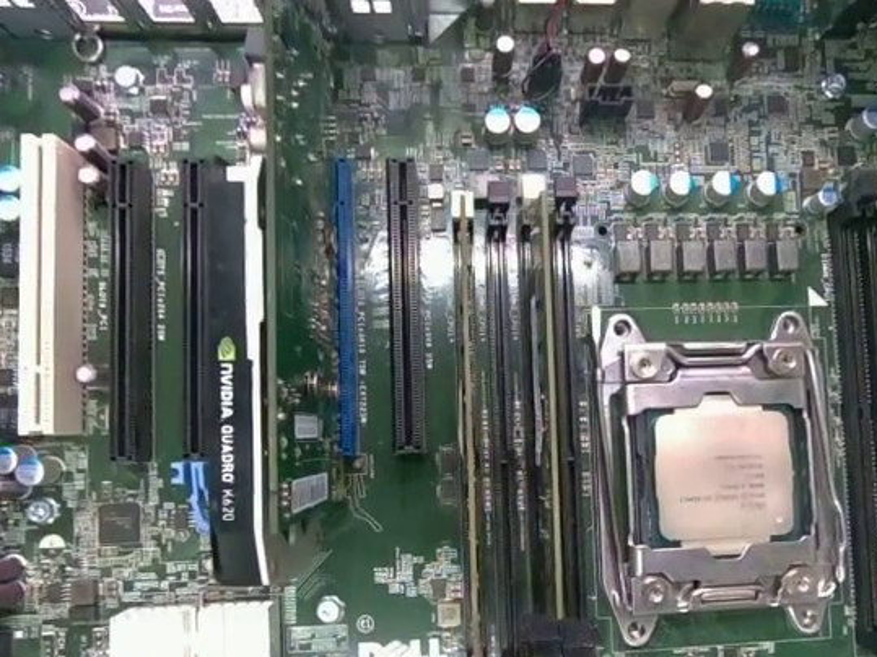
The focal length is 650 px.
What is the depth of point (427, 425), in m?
0.199
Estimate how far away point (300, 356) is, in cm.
14.5
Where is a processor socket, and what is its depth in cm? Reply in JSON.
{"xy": [724, 472], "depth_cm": 19.8}
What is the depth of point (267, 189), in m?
0.131
